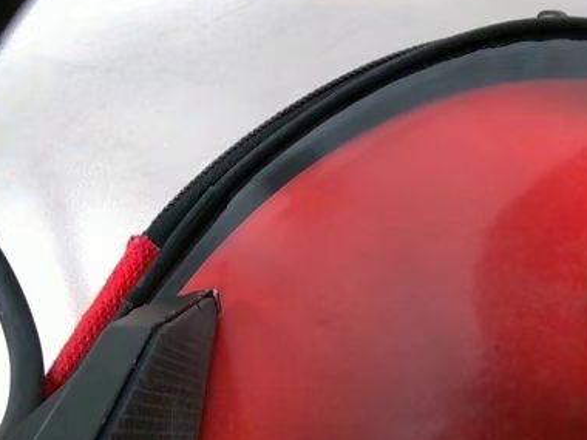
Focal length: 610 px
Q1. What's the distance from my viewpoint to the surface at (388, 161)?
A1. About 11.6 cm.

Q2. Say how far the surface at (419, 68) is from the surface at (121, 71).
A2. About 10.4 cm.

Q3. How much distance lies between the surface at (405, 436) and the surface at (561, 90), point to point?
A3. About 8.2 cm.

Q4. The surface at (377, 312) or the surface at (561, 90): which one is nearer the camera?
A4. The surface at (377, 312).

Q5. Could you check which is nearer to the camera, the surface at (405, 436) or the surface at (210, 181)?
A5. The surface at (405, 436).

